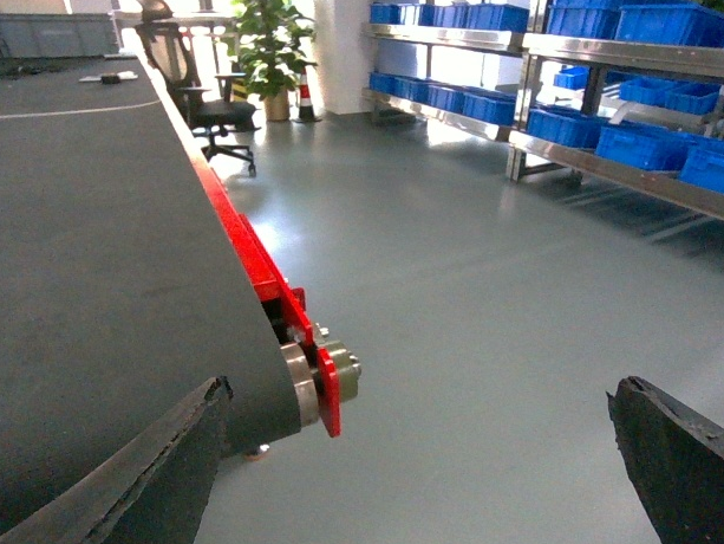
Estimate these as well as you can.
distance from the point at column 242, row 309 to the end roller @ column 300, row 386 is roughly 125 mm
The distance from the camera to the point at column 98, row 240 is 682 mm.
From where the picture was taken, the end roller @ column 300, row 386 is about 449 mm away.
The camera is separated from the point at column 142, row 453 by 76 mm.
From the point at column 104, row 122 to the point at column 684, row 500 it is 1497 mm.
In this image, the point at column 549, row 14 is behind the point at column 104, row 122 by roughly 1406 mm.
